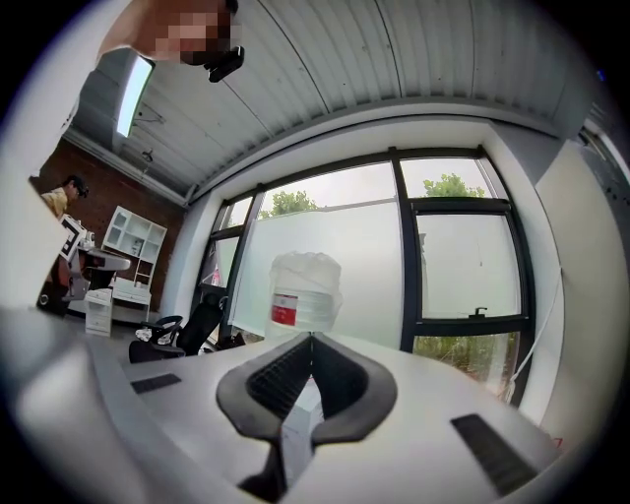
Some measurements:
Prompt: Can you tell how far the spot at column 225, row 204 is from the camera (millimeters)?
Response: approximately 2246mm

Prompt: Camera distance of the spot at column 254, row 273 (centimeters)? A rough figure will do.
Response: approximately 149cm

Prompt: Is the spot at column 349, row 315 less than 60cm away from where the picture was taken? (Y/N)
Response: N

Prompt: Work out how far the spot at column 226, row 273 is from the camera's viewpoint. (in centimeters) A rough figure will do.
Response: approximately 174cm

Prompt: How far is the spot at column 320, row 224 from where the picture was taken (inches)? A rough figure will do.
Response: approximately 52in

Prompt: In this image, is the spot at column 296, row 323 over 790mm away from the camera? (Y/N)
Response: N

